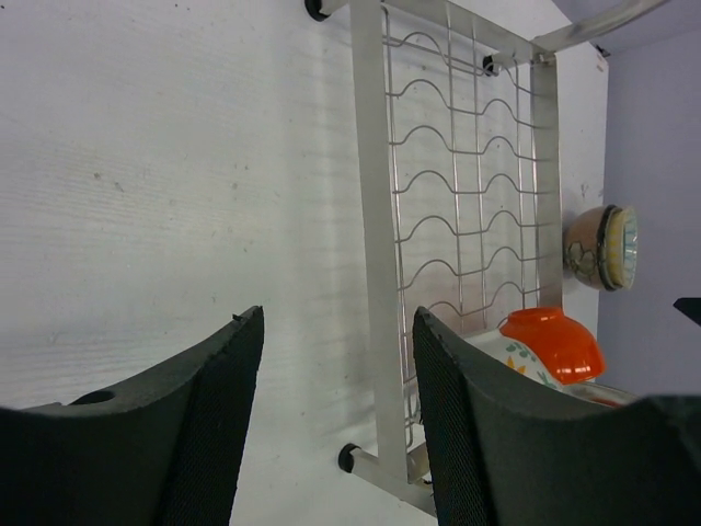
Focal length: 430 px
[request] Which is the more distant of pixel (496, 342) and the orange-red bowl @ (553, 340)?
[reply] orange-red bowl @ (553, 340)
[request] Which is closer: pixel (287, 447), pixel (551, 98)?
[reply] pixel (287, 447)
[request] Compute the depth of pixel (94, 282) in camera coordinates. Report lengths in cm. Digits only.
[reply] 23.3
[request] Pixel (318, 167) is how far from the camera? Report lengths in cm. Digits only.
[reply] 33.5
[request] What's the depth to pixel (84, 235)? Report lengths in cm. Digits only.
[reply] 23.0
